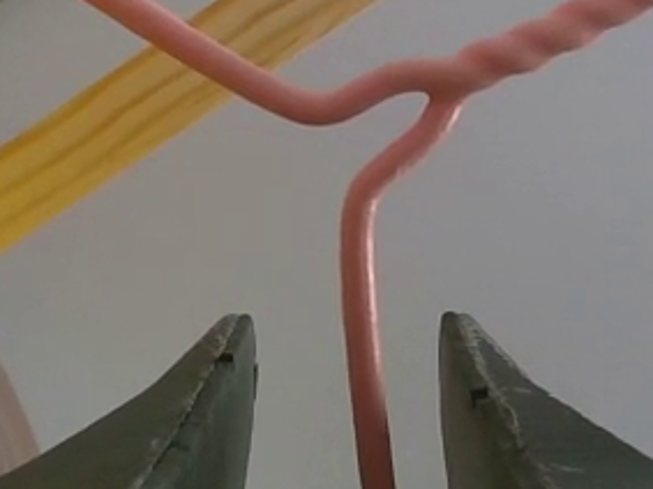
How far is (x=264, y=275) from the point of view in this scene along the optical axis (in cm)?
81.3

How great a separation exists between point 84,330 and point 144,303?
6.0 centimetres

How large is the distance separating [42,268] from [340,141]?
28.6 cm

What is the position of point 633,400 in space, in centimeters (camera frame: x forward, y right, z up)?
(85.5, 29.3, -14.9)

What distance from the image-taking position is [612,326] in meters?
0.837

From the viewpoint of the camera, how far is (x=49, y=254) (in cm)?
80.2

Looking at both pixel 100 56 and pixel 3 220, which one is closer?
pixel 3 220

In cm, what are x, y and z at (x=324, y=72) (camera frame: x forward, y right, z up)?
(77.3, -0.2, 14.8)

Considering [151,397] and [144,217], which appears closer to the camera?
[151,397]

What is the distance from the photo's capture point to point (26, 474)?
0.084 metres

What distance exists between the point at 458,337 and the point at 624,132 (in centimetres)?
71.9

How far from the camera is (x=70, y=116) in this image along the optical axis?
9.81 inches

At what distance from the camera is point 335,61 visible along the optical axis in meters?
0.771

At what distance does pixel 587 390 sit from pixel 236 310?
339mm

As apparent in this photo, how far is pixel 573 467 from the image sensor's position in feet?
0.273

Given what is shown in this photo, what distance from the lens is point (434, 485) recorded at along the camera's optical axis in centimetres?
86.9

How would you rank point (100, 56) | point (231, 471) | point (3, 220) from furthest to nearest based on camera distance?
point (100, 56) → point (3, 220) → point (231, 471)

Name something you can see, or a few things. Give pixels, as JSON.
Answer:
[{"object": "pink wire hanger", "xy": [358, 261]}]
